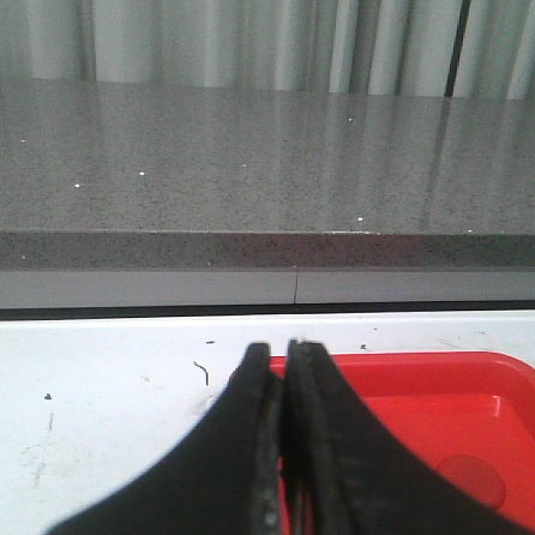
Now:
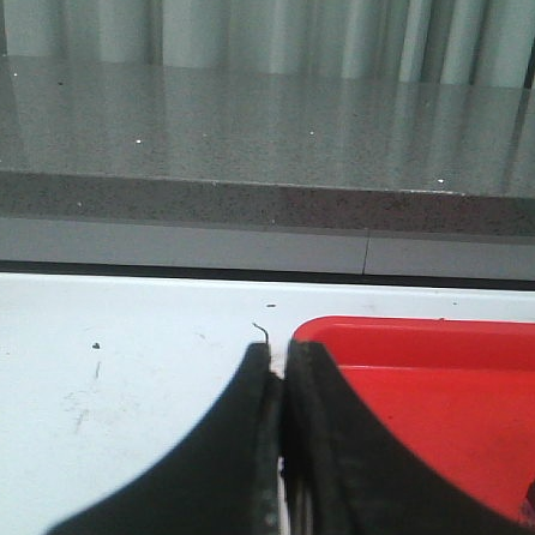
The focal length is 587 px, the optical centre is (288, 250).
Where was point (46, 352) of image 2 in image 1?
[0, 406]
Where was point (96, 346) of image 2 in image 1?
[48, 396]
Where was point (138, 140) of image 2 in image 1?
[77, 184]
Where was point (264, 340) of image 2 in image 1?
[206, 378]
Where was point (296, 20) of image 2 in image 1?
[228, 35]
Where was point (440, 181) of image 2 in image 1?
[360, 220]
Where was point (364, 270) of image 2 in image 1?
[295, 300]
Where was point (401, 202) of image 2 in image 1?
[324, 242]
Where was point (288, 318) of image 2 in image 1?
[227, 355]
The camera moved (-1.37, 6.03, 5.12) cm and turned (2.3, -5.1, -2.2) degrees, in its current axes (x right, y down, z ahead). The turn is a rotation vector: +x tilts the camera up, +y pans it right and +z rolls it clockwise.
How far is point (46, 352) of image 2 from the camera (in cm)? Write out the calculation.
Match in image 1: (0, 406)
Lens distortion: small
With the camera's turn undone = (0, 406) rotated by (-2.3, 5.1, 2.2) degrees = (54, 415)
Disparity in y = 415 - 352 = 63 px
Pixels from centre = 415 - 250 = 165 px
Depth = (focal length · move down - pixels from centre · move ahead) / disparity = (587 · 6.03 - 165 · 5.12) / 63 = (3539.61 - 844.8) / 63 = 2694.81 / 63 = 42.8 cm
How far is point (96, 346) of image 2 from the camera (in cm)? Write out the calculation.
Match in image 1: (48, 396)
Lens distortion: small
With the camera's turn undone = (48, 396) rotated by (-2.3, 5.1, 2.2) degrees = (99, 408)
Disparity in y = 408 - 346 = 62 px
Pixels from centre = 408 - 250 = 158 px
Depth = (focal length · move down - pixels from centre · move ahead) / disparity = (587 · 6.03 - 158 · 5.12) / 62 = (3539.61 - 808.96) / 62 = 2730.65 / 62 = 44.0 cm
